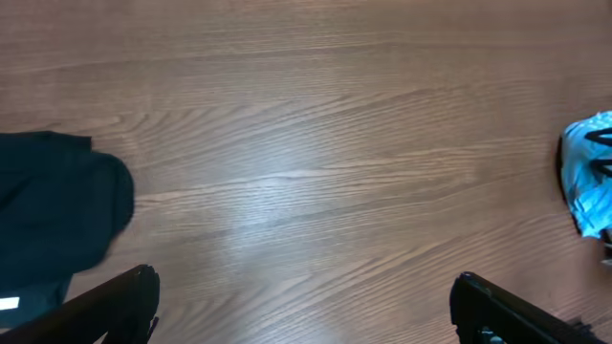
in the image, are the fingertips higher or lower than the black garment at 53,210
In the image, the fingertips appear lower than the black garment at 53,210.

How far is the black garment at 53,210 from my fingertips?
The gap from the gripper tips to the black garment at 53,210 is around 39.5 cm.

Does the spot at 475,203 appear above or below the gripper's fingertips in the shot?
The spot at 475,203 appears above the gripper's fingertips in the shot.

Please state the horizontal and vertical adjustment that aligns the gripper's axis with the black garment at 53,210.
The alignment correction needed for the black garment at 53,210 in the gripper's frame is 29.6 cm left and 12.4 cm down.

